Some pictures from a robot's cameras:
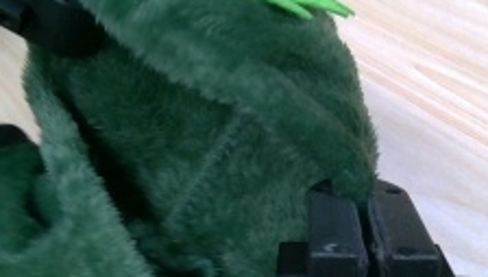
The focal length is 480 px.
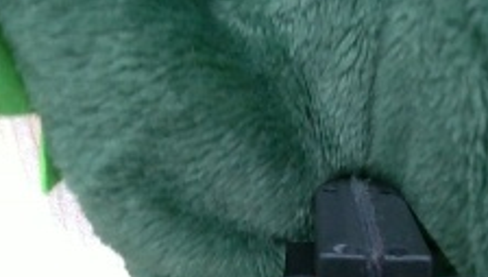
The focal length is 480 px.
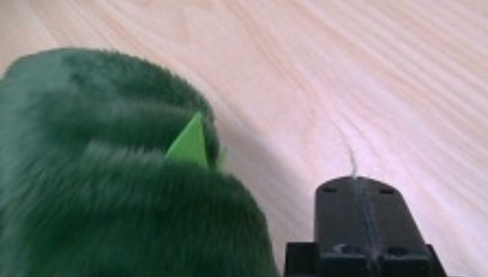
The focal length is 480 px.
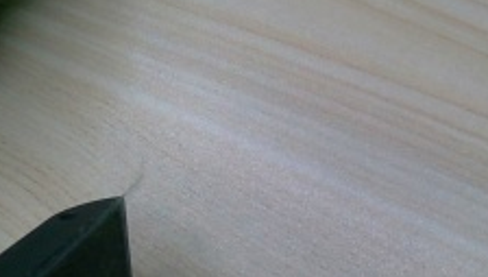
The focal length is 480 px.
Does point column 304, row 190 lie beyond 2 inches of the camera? yes
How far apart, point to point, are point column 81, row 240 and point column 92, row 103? Straight line: 2.5 inches.
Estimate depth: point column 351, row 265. Its depth is about 3.8 inches.
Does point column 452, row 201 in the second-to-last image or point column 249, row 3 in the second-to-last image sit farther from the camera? That would be point column 249, row 3 in the second-to-last image.
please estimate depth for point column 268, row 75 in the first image The depth is 3.5 inches.
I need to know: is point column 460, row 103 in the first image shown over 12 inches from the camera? no
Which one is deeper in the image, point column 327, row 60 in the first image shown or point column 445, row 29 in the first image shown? I'd go with point column 445, row 29 in the first image shown.
